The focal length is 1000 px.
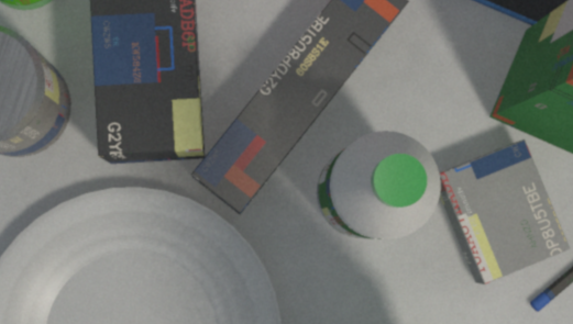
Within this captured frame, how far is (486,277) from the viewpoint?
0.694m

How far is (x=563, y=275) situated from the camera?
0.719 meters

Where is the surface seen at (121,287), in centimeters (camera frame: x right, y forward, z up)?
(-11.6, 70.3, -8.8)

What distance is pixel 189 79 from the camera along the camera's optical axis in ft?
2.118

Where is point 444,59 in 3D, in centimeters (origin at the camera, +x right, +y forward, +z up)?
(11.5, 73.2, 7.5)

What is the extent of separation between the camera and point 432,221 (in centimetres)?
72.2

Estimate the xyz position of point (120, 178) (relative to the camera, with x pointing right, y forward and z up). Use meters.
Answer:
(-0.118, 0.712, -0.012)

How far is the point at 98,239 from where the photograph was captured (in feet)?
2.295

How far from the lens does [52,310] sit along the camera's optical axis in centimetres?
69.9

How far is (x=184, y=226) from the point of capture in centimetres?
69.9

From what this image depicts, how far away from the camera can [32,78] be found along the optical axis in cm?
60.4

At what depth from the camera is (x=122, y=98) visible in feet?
2.107
